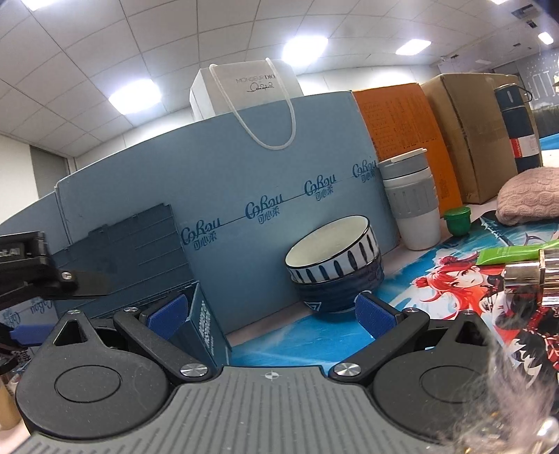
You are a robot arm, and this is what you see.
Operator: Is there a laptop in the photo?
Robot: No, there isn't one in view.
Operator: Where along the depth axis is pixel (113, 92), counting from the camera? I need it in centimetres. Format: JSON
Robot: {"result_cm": 224.2}
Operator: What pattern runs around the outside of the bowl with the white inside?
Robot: Dark and white stripes
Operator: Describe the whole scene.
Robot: A black two-fingered gripper reaches over a table with a colourful printed covering, in a room with bright ceiling lights. A blue-grey panel with repeated lettering stands behind a striped bowl and a dark open box. Boxes, a grey-white cup, a dark cylindrical container and a few other items are set around to the right.
